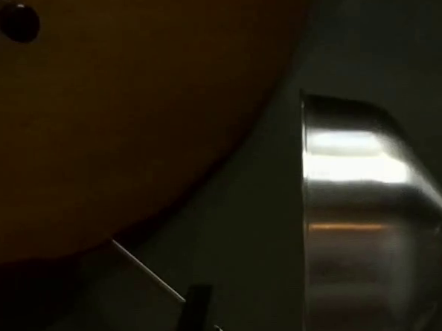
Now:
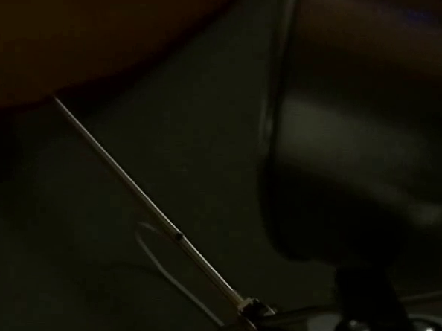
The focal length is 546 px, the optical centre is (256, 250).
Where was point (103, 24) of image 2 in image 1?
[143, 180]
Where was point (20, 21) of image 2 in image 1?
[85, 189]
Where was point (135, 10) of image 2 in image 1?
[165, 166]
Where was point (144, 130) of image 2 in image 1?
[181, 252]
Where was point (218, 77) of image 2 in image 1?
[234, 203]
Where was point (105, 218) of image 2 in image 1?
[158, 326]
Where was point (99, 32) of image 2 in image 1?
[140, 186]
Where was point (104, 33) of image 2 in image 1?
[144, 186]
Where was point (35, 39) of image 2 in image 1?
[95, 199]
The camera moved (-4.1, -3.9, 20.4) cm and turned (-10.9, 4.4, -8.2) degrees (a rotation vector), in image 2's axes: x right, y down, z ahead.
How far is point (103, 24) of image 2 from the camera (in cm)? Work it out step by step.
Match in image 1: (143, 180)
Lens distortion: small
Corrected for the turn = (143, 180) rotated by (10.9, -4.4, 8.2) degrees = (112, 48)
Disparity in y = 48 - 24 = 24 px
Pixels from centre = 48 - 250 = -202 px
Depth = (focal length · move down - pixels from centre · move ahead) / disparity = (546 · (-3.9) - (-202) · 20.4) / 24 = (-2129.4 - (-4120.8)) / 24 = 1991.4 / 24 = 83.0 cm
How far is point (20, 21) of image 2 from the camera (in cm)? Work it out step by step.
Match in image 1: (85, 189)
Lens distortion: small
Corrected for the turn = (85, 189) rotated by (10.9, -4.4, 8.2) degrees = (48, 48)
Disparity in x = 48 - 20 = 28 px
Pixels from centre = 48 - 256 = -208 px
Depth = (focal length · move right - pixels from centre · move ahead) / disparity = (546 · (-4.1) - (-208) · 20.4) / 28 = (-2238.6 - (-4243.2)) / 28 = 2004.6 / 28 = 71.6 cm
